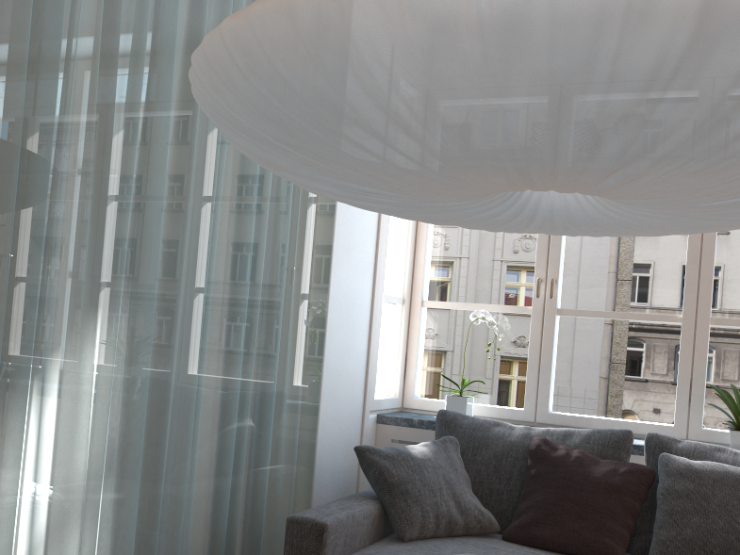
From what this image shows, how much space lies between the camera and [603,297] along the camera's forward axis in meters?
58.7

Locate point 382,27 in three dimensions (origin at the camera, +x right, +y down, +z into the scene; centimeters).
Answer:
(2, -33, 113)

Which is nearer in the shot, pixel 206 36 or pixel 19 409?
pixel 206 36

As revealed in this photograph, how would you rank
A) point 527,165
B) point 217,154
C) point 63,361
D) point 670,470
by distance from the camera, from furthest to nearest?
point 670,470, point 217,154, point 63,361, point 527,165

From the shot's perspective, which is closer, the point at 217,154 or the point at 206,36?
the point at 206,36

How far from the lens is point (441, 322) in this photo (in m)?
64.4

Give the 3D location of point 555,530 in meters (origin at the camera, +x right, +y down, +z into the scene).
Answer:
(0.68, 0.93, 3.00)

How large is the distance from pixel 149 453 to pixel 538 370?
2182 mm

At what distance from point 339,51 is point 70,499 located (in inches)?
57.4

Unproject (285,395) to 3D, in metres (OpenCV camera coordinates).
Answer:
(-0.32, 0.44, 3.12)

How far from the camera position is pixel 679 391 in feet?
12.3

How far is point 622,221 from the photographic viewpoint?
1.79 meters

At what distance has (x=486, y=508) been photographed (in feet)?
10.7

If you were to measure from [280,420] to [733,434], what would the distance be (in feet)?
6.21

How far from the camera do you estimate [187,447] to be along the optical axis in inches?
101

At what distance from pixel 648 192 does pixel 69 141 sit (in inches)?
54.3

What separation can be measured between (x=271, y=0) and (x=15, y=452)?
1.28 meters

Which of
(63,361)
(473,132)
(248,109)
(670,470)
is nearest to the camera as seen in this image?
(473,132)

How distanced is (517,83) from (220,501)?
2012 millimetres

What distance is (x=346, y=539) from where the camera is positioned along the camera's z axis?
280 cm

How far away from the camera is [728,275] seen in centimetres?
5517

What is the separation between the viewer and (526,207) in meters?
1.84
